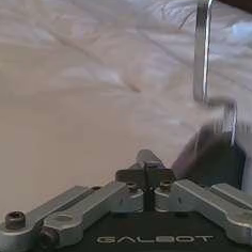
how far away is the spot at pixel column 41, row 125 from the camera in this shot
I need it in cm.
It's roughly 73.1 cm from the lens.
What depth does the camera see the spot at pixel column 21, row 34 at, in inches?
The camera is 43.8 in from the spot at pixel column 21, row 34.
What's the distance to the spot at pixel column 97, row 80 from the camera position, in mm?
Its depth is about 949 mm.
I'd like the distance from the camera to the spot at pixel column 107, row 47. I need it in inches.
The depth is 42.6 in.
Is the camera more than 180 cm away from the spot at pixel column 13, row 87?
no
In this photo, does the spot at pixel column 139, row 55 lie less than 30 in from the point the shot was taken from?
no
